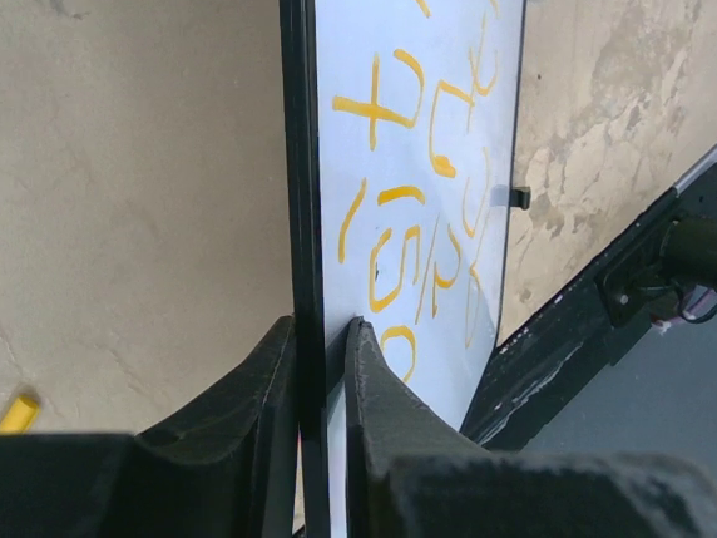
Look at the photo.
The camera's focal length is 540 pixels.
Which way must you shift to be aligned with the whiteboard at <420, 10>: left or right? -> right
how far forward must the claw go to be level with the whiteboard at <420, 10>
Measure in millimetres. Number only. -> 81
